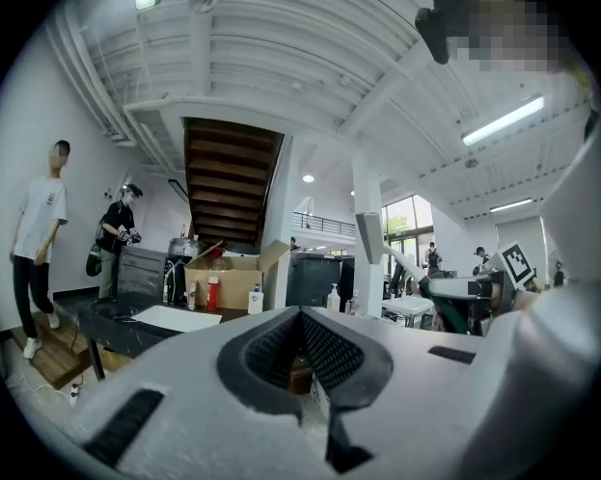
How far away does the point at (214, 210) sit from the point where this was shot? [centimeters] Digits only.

234

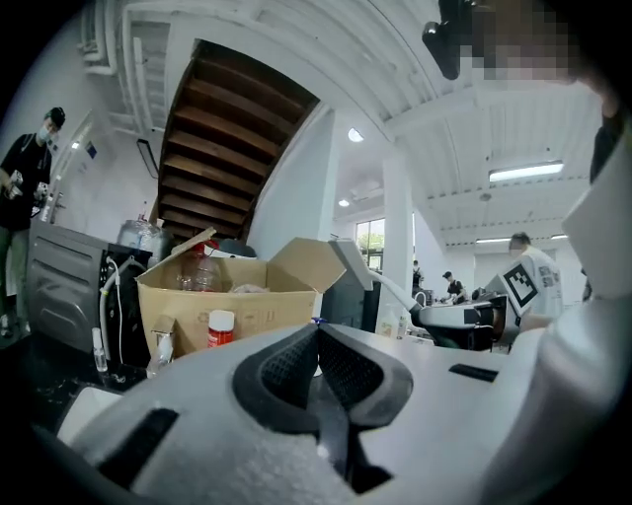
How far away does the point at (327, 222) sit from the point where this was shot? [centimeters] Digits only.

91

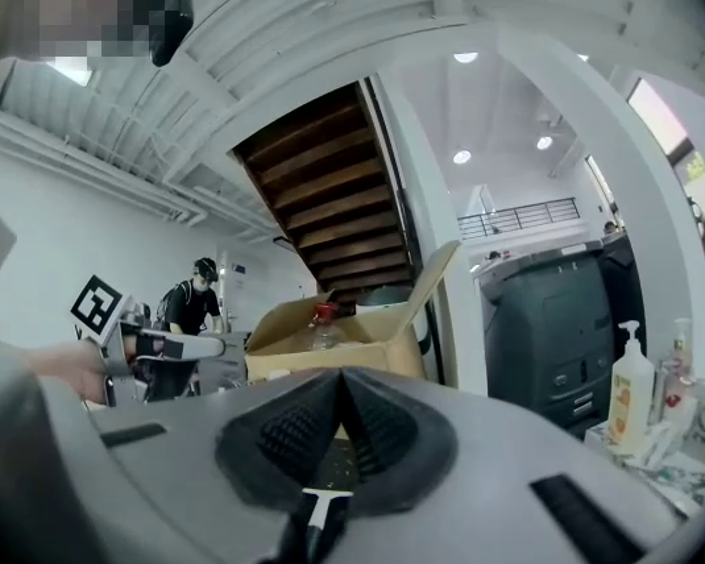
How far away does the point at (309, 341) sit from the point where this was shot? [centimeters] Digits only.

99

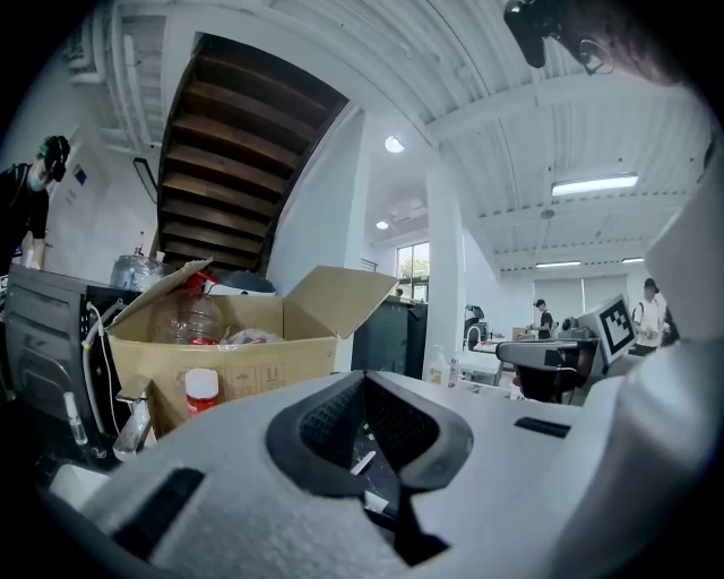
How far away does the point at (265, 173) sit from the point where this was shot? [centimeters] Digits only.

129

